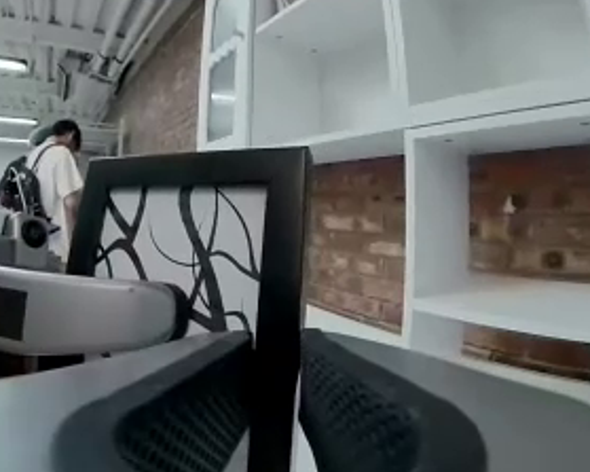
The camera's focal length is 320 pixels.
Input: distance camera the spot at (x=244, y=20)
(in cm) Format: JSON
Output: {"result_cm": 70.5}
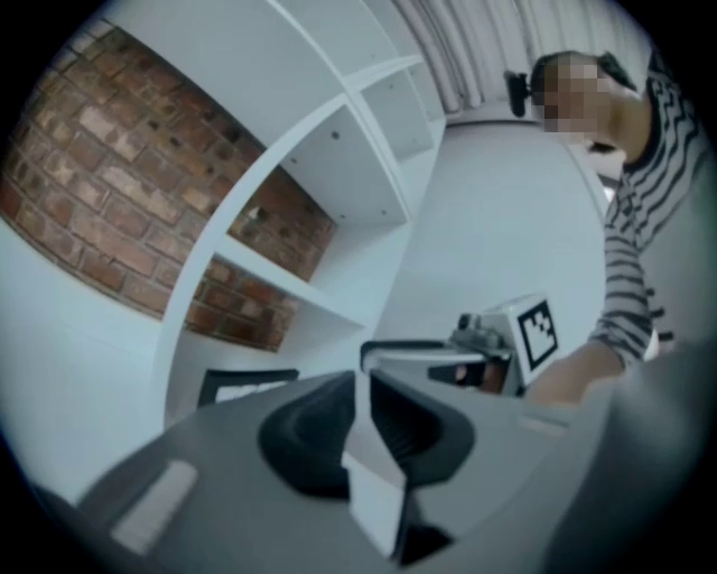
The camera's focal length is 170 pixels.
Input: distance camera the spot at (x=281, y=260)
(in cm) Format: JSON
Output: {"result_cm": 46.7}
